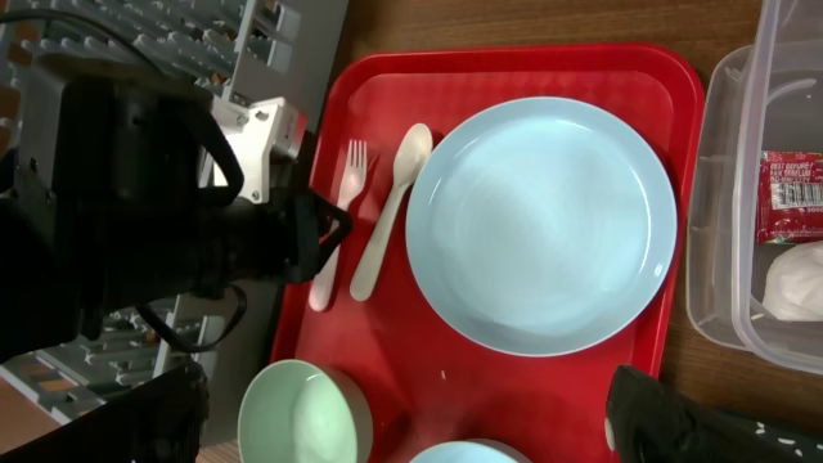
Prompt: Is the plate at pixel x=542, y=219 at a distance of less than 5 in from the tips of the gripper fingers? True or false?
Response: false

Prompt: wrist cam: the red tray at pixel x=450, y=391 above or below the jaws' center line, how far
(in inches) Use a full sentence.
Response: Relative to where the jaws point in the wrist view, the red tray is 6.9 in down.

Prompt: Tell me whether the red tray is left or right of the end effector. Use a full sentence.
Response: To line up with the red tray, the gripper must shift right.

Prompt: Along the direction of approach, how far does the red tray lie ahead of the tips? (in inches) Use a full sentence.
Response: The approach-axis offset between the TCP and the red tray is 6.6 in.

Prompt: how much further does the gripper need to advance to be level with the white tissue
(in inches) Use a full sentence.
Response: In the pointing direction, the distance still to close between the jaws and the white tissue is 4.5 in.

Prompt: lateral delta fingertips to the white tissue
(in inches) Use a full sentence.
Response: Taken left-right from the claw, the white tissue is located 8.0 in to the right.

